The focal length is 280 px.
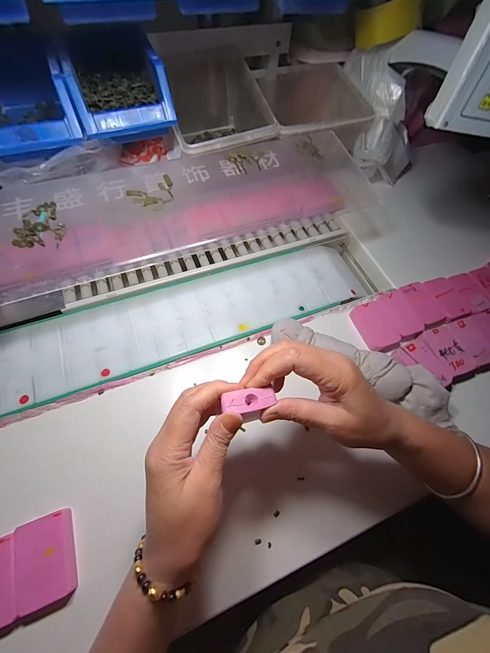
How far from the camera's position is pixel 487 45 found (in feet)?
0.89

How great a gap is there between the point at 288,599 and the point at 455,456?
23.0 centimetres

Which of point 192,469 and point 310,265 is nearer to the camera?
point 192,469

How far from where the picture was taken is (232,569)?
27.8 cm

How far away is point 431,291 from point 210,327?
0.35m

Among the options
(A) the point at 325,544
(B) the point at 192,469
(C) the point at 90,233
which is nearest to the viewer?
(B) the point at 192,469

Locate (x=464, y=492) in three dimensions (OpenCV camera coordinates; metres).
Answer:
(0.199, 0.150, 0.249)

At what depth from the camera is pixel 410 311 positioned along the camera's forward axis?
41.9 centimetres

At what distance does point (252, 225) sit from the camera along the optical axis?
1.601 ft

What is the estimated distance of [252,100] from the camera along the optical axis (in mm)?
463

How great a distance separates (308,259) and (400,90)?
1.083 feet

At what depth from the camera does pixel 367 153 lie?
52.3 cm

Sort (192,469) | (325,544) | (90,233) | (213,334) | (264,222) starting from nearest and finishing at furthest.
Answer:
1. (192,469)
2. (325,544)
3. (213,334)
4. (90,233)
5. (264,222)

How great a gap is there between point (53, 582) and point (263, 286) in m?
0.41

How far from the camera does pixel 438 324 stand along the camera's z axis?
420 millimetres

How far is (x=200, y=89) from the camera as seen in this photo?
20.06 inches

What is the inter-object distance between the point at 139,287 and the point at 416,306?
1.411ft

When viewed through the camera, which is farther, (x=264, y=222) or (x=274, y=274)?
(x=264, y=222)

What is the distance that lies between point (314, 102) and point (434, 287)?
0.46 meters

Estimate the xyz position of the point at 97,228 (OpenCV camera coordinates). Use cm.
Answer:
(-23.9, -15.9, 44.5)

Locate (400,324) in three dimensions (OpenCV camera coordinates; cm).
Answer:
(23.0, -0.3, 40.7)

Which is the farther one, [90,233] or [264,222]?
[264,222]

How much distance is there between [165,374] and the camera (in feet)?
1.22
